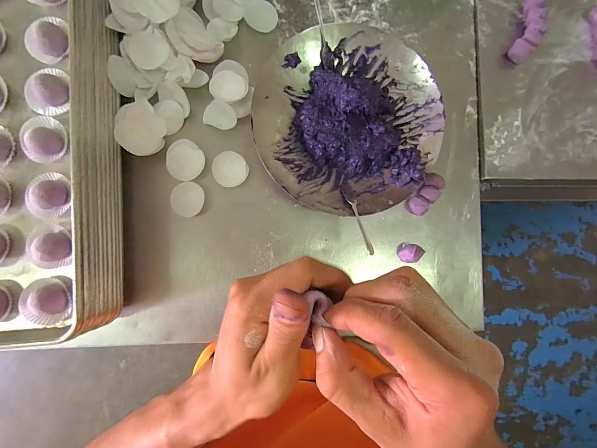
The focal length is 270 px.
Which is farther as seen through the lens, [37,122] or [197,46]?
[197,46]

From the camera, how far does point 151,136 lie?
0.444m

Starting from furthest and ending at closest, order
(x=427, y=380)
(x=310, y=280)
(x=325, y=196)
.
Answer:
(x=325, y=196), (x=310, y=280), (x=427, y=380)

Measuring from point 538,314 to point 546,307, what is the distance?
0.062m

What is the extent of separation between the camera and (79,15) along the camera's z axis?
36.6 cm

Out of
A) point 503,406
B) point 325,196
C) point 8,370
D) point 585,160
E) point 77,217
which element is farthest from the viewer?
point 503,406

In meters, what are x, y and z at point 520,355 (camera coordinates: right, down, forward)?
(1.234, 0.730, 1.503)

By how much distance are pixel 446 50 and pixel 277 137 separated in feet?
1.249

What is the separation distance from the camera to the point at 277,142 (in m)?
0.454

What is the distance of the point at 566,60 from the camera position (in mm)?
520

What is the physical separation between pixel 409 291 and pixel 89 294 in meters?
0.407

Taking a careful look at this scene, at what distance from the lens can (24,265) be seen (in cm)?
36.3

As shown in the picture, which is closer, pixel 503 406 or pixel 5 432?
pixel 5 432

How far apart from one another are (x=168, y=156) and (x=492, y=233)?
5.384 feet

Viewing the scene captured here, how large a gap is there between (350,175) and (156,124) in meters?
0.333

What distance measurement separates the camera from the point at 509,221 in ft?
4.695

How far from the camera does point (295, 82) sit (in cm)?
46.7

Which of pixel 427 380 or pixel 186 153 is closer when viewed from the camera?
pixel 427 380

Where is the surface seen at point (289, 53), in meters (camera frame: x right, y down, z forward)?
(-0.015, -0.281, 0.445)

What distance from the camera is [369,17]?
0.517 m

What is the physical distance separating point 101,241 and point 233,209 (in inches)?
7.69

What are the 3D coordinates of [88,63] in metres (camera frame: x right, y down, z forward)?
(-0.295, -0.224, 0.379)

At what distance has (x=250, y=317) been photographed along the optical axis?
0.150 meters
